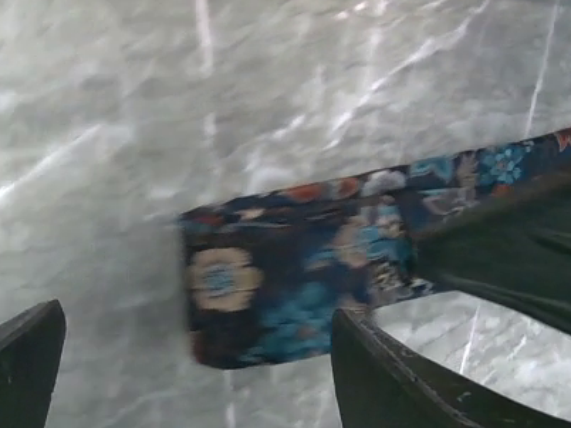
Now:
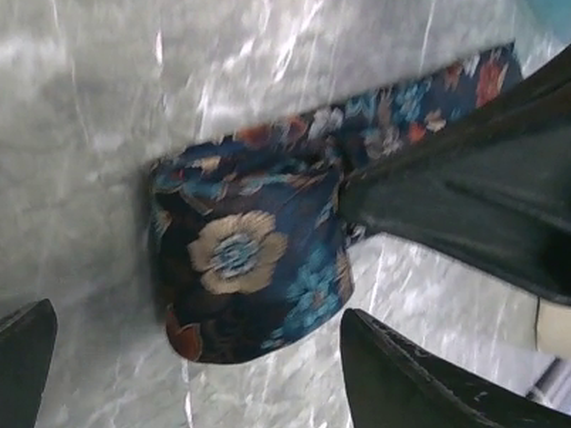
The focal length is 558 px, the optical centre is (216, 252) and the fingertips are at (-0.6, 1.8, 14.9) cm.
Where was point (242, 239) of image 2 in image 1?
[220, 268]
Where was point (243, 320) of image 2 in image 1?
[225, 334]
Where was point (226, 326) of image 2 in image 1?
[212, 336]
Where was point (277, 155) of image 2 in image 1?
[322, 208]
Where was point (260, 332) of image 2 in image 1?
[237, 345]
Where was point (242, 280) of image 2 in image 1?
[220, 300]
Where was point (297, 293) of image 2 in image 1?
[276, 321]
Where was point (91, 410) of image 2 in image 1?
[138, 394]
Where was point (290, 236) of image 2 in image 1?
[268, 272]
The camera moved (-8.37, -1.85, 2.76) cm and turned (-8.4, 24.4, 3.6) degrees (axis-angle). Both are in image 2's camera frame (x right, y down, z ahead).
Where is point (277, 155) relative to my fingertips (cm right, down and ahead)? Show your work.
In image 1: (322, 208)
Lens distortion: small
With the camera's turn undone = (322, 208) rotated by (8.4, -24.4, -3.6) degrees = (74, 123)
Parallax in x = 74 − 277 = -203 px
Pixels from centre = 74 − 216 = -142 px
Depth = (focal length × move right − pixels from centre × move ahead) / parallax = (558 × (-8.37) − (-142) × 2.76) / (-203) = (-4670.46 − (-391.92)) / (-203) = -4278.54 / (-203) = 21.1 cm
Right of the camera = (x − centre x) × depth / focal length = (277 − 216) × 21.1 / 558 = 2.3 cm
Down from the camera = (y − centre y) × depth / focal length = (155 − 252) × 21.1 / 558 = -3.7 cm
Offset = (right, down, depth) − fingertips = (2.3, -3.7, 21.1) − (-0.6, 1.8, 14.9) = (2.9, -5.5, 6.2) cm
Between the fingers? no
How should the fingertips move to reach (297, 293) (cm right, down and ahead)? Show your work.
In image 1: (276, 321)
Lens distortion: small
With the camera's turn undone = (276, 321) rotated by (8.4, -24.4, -3.6) degrees = (34, 243)
Parallax in x = 34 − 297 = -263 px
Pixels from centre = 34 − 216 = -182 px
Depth = (focal length × move right − pixels from centre × move ahead) / parallax = (558 × (-8.37) − (-182) × 2.76) / (-263) = (-4670.46 − (-502.32)) / (-263) = -4168.14 / (-263) = 15.8 cm
Right of the camera = (x − centre x) × depth / focal length = (297 − 216) × 15.8 / 558 = 2.3 cm
Down from the camera = (y − centre y) × depth / focal length = (293 − 252) × 15.8 / 558 = 1.2 cm
Offset = (right, down, depth) − fingertips = (2.3, 1.2, 15.8) − (-0.6, 1.8, 14.9) = (2.9, -0.6, 0.9) cm
Between the fingers? maybe
